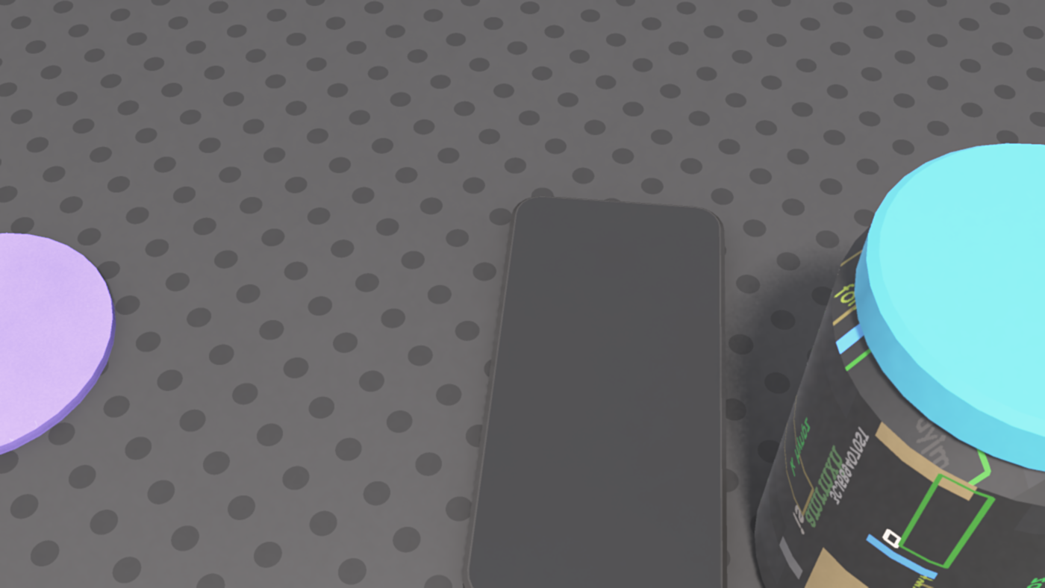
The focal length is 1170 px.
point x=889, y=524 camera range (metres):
0.251
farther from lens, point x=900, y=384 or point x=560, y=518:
point x=560, y=518
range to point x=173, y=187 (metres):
0.424
